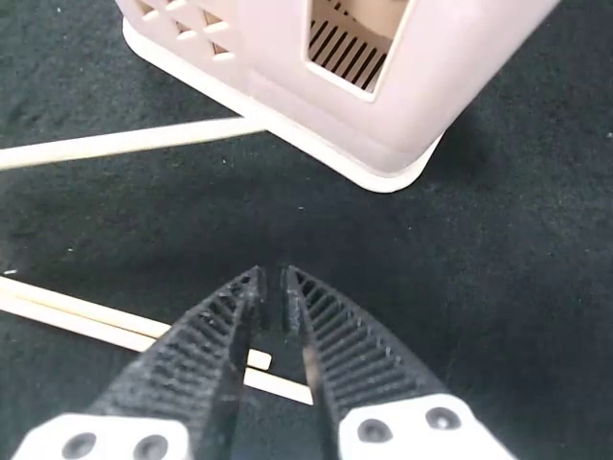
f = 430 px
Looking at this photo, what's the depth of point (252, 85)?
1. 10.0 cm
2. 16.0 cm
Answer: 2
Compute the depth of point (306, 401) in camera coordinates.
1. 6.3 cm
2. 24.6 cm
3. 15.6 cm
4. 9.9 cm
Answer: 3
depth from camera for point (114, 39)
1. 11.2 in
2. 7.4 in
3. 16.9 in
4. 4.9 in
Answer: 2
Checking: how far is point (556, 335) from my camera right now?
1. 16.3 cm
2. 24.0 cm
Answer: 1
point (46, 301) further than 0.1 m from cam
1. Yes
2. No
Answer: 1
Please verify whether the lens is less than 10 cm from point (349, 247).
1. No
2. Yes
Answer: 1
